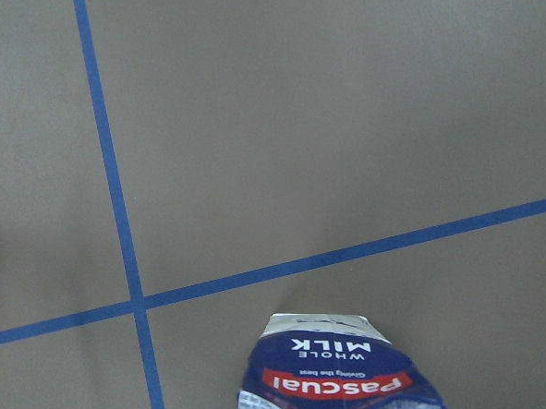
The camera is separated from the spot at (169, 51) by 37.1 centimetres.
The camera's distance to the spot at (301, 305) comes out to 33.7 centimetres.
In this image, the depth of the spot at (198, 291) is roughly 34.3 centimetres.
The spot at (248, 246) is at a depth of 34.5 centimetres.
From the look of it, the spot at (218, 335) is 33.7 centimetres from the camera.
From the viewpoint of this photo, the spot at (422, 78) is 35.5 centimetres away.
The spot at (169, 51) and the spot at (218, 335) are 24.2 centimetres apart.
